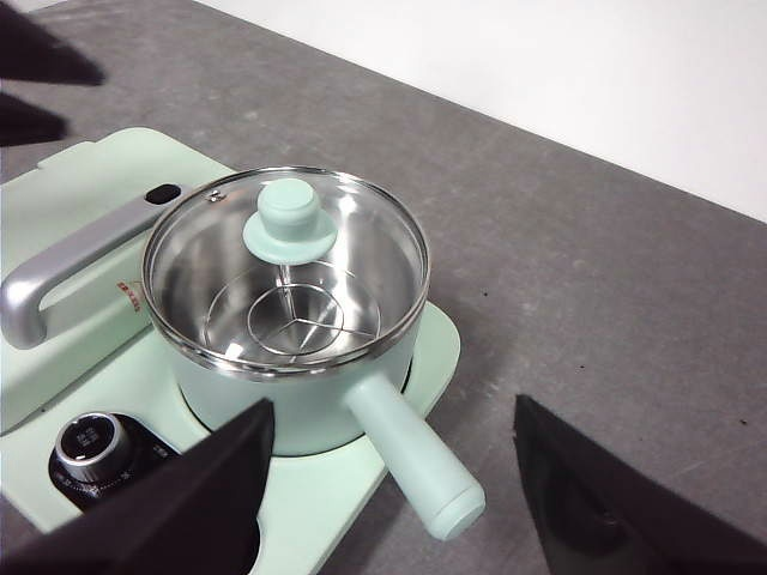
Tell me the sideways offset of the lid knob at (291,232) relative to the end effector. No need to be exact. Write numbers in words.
Left: fifty-one millimetres.
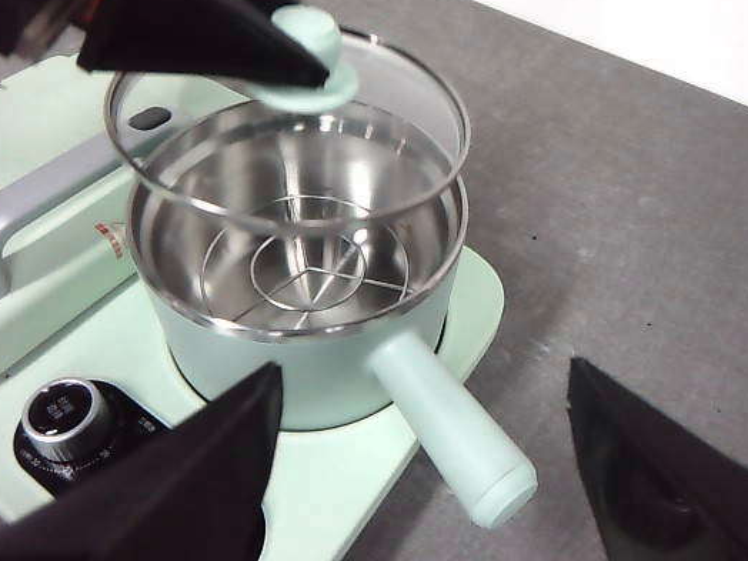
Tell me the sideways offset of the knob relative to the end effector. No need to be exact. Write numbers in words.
Left: one hundred sixty millimetres.
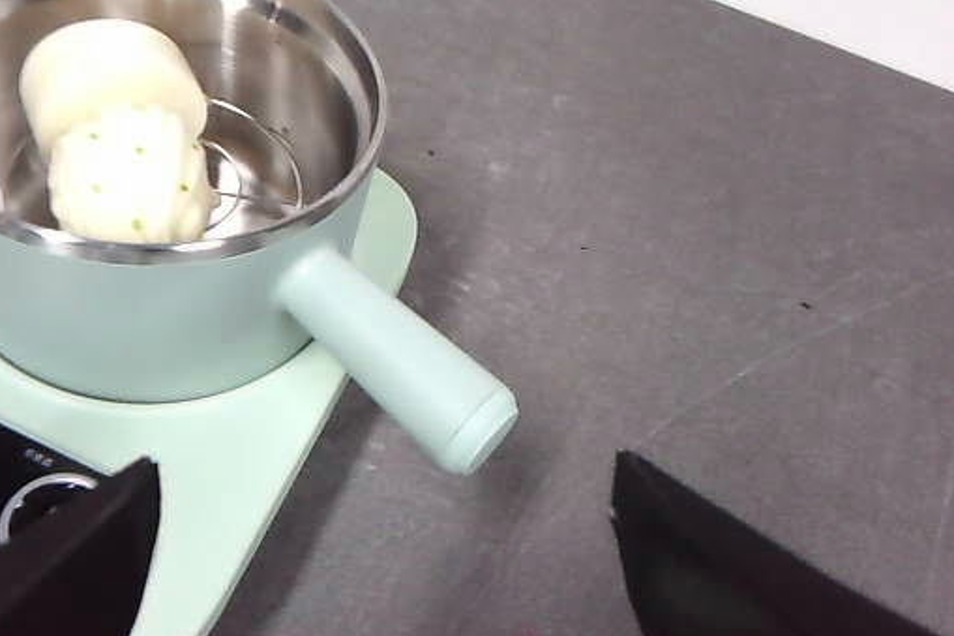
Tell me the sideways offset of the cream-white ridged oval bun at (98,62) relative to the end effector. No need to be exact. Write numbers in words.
Left: one hundred one millimetres.
